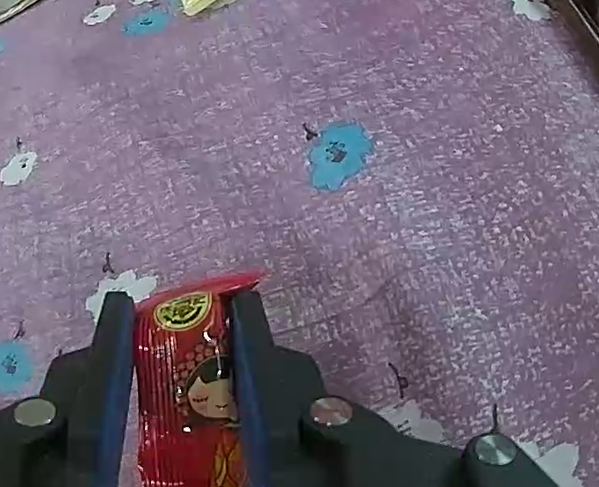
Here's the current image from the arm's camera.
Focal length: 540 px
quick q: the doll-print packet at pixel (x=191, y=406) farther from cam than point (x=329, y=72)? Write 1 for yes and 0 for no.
0
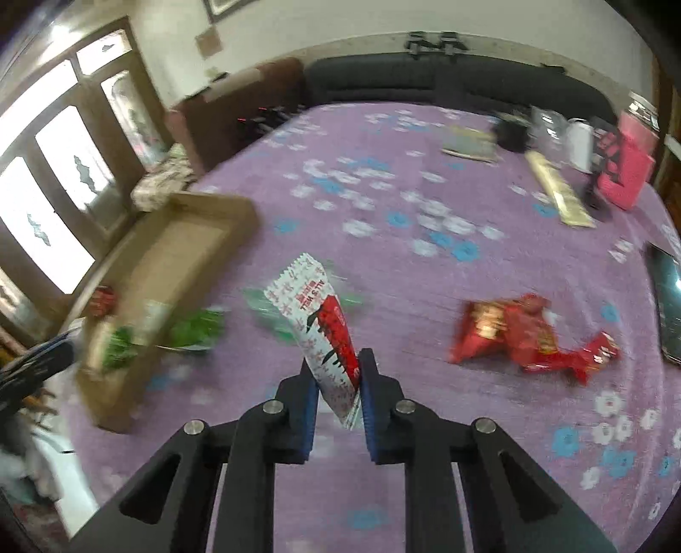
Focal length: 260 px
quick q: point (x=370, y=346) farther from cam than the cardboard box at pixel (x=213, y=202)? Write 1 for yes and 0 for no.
0
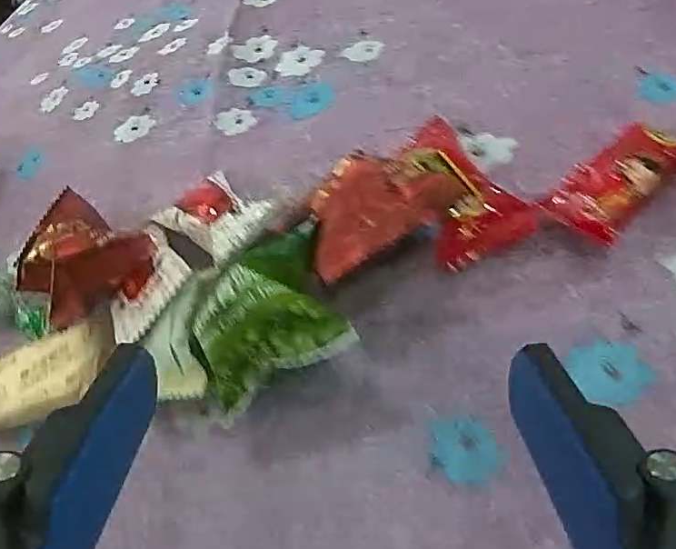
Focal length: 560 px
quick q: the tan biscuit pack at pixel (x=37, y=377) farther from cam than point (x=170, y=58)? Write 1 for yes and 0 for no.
0
